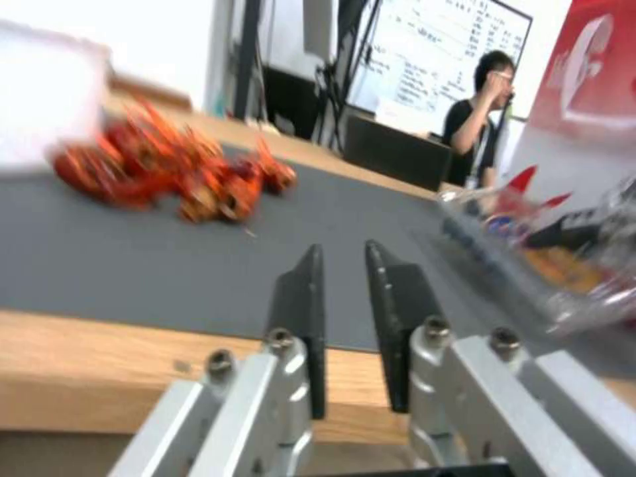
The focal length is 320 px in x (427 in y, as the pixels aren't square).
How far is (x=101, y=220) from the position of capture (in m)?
0.227

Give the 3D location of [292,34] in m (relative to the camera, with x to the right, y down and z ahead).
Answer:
(-0.202, -1.233, 2.543)

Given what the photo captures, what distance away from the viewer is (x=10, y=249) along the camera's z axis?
17.7 cm

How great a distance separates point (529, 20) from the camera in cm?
263.4

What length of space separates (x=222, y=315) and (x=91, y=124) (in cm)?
20.5

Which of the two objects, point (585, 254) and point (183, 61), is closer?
point (585, 254)

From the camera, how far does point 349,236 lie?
0.344 meters

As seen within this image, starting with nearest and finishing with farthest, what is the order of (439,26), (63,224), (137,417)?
(137,417)
(63,224)
(439,26)

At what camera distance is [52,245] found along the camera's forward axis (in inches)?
7.51

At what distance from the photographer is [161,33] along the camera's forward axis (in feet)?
2.083

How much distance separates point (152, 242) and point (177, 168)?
0.078m

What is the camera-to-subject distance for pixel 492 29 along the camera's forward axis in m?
2.628

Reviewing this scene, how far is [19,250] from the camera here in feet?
0.586

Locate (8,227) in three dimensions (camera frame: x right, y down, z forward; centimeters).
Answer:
(-18.6, -0.6, 19.1)

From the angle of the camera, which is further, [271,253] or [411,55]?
[411,55]

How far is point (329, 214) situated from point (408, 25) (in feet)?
8.474

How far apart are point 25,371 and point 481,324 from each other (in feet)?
0.943

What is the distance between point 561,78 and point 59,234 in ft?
1.972

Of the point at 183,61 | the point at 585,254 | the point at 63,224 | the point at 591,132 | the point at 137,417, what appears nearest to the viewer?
the point at 137,417

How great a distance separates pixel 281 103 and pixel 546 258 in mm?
2558

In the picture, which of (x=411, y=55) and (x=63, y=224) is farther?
(x=411, y=55)

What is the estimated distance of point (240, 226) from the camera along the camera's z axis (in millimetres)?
284

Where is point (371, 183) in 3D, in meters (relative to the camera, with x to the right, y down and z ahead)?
(0.100, -0.080, 0.601)
